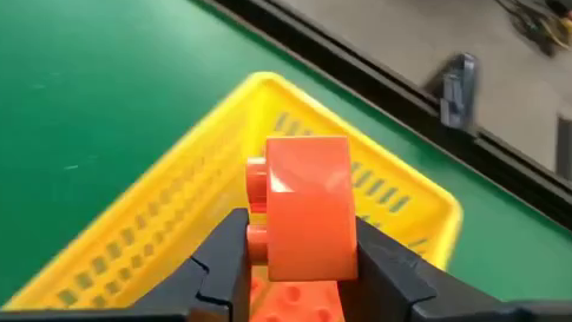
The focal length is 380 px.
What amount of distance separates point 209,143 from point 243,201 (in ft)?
0.172

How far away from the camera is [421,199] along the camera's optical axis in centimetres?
17.8

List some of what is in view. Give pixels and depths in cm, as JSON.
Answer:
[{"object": "orange block", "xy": [302, 205], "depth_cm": 8.4}, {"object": "yellow tray", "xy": [183, 192], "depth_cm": 16.2}]

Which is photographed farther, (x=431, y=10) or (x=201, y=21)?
(x=431, y=10)

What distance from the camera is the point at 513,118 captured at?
73.09 inches

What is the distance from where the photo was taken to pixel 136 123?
0.216 m

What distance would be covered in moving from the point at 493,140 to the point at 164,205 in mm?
230

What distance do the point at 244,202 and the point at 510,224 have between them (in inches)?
6.99

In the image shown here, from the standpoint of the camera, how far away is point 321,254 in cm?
8.2

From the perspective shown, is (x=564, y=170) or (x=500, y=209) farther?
(x=564, y=170)

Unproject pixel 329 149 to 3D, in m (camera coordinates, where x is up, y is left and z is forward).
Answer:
(0.003, -0.010, 0.089)

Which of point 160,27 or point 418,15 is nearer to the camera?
point 160,27

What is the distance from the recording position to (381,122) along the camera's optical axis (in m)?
0.275

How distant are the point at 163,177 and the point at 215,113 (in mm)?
36

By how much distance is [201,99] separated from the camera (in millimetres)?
239

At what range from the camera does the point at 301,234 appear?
0.083m

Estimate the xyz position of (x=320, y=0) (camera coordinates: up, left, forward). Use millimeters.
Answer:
(764, -160, 1856)

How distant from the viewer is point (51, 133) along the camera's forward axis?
0.647 feet
